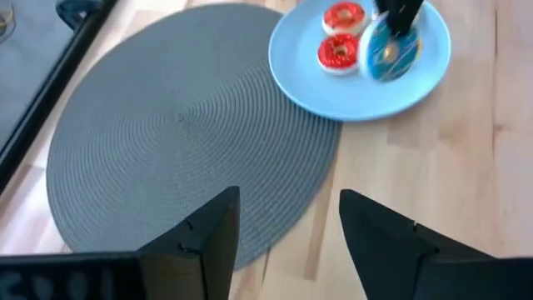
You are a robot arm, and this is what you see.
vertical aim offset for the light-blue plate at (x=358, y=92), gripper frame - 2cm up
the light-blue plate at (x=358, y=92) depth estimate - 28cm
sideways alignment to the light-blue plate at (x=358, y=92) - 8cm right
